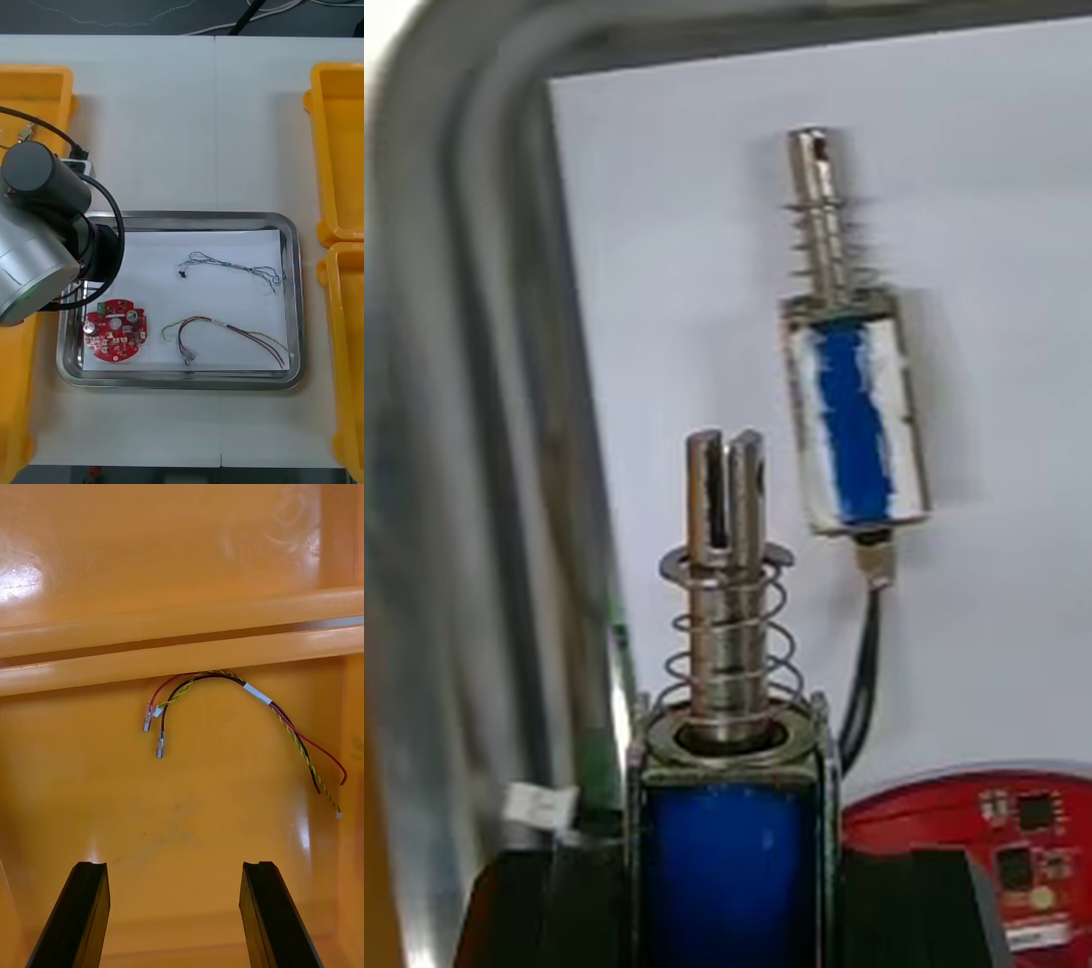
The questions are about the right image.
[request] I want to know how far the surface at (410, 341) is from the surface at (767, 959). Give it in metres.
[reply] 0.086 metres
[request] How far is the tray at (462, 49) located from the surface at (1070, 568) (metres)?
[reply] 0.110 metres
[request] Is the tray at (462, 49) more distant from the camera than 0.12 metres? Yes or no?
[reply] Yes
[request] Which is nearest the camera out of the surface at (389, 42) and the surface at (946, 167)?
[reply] The surface at (389, 42)
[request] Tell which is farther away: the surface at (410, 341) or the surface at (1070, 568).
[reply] The surface at (1070, 568)
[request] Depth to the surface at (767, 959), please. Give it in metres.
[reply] 0.101 metres
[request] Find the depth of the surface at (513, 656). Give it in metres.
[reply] 0.185 metres
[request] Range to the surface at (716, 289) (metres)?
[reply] 0.182 metres
